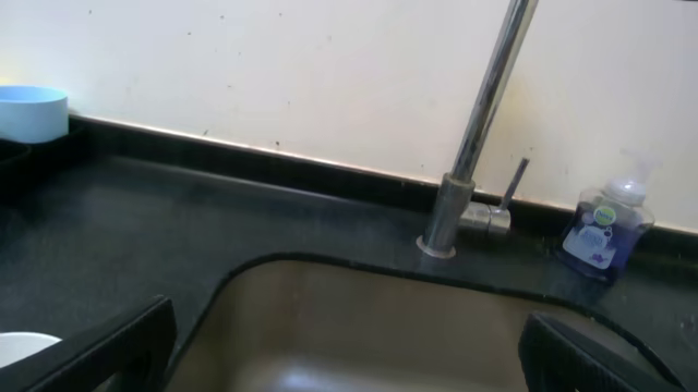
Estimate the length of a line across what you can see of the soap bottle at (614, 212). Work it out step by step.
Physical span ≈ 15.8 cm
Endpoints: (577, 270), (648, 160)
Apparent span = sqrt((648 - 577)^2 + (270 - 160)^2) = 131 px
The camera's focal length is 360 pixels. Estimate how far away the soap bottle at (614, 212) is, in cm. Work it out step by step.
Depth = focal length * physical span / apparent span = 360 * 15.8 / 131 = 43.4 cm
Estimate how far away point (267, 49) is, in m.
0.450
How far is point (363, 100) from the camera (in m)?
0.475
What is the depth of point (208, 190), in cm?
46.7
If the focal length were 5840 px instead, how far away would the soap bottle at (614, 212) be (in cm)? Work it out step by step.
Depth = focal length * physical span / apparent span = 5840 * 15.8 / 131 = 704.4 cm
